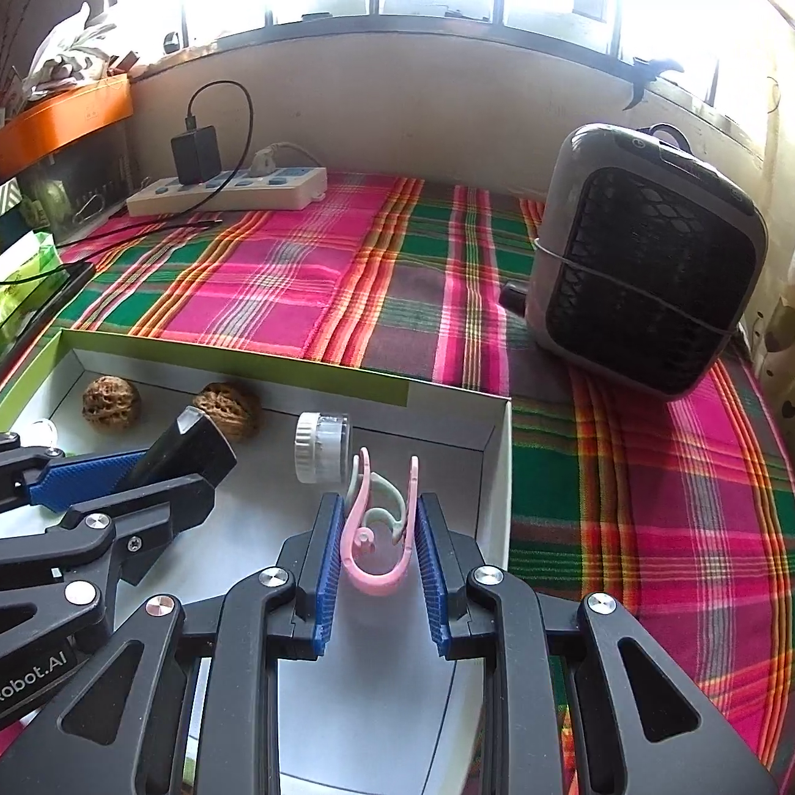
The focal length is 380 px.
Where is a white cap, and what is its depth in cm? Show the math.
Position in the image: (321, 443)
Edges: (319, 482), (323, 414)
Apparent span = sqrt((323 - 319)^2 + (482 - 414)^2) = 68 px
Physical span ≈ 2.4 cm
Depth = focal length * physical span / apparent span = 380 * 2.4 / 68 = 13.4 cm
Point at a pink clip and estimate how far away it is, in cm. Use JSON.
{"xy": [355, 539], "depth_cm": 10.8}
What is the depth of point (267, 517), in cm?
13.6
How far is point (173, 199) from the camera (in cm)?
33.0
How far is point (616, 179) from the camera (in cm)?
11.0
